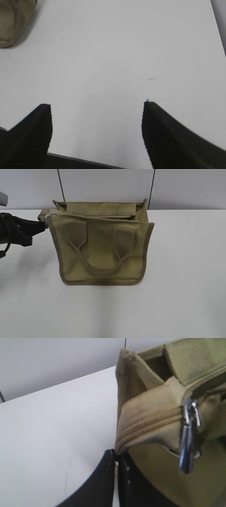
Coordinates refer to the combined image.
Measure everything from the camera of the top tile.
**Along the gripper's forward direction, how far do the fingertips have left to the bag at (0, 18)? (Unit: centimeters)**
30.7

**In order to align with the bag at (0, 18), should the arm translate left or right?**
left

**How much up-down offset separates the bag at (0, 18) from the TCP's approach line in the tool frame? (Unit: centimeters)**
2.1 up

